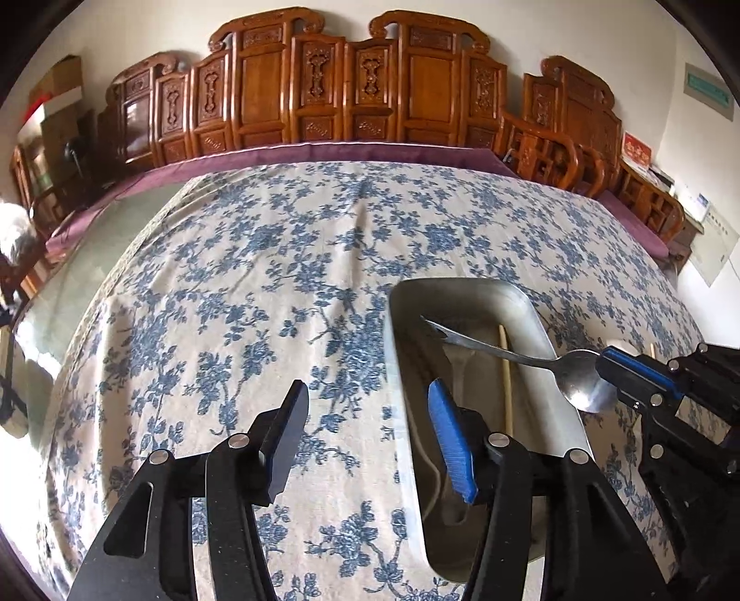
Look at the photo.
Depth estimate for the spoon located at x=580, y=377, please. 0.141 m
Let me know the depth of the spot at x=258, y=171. 0.491 m
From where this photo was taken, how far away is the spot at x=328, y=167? 0.508 m
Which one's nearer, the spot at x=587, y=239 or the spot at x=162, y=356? the spot at x=162, y=356
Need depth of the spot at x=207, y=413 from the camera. 0.192 m
